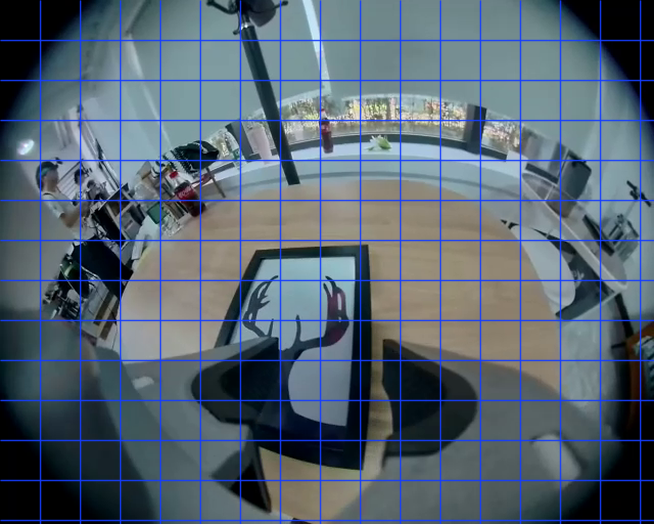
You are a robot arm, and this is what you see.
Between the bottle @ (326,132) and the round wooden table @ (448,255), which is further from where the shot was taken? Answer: The bottle.
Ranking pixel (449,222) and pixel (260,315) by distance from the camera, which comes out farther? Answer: Pixel (449,222).
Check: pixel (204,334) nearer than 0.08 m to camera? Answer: Nope.
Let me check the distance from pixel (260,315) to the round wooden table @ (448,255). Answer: 0.223 m.
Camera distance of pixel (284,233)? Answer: 0.239 m.
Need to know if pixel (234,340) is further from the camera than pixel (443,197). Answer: Nope.
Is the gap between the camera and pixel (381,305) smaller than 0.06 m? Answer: Nope.
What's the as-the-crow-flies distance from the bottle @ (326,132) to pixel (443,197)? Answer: 0.790 m.
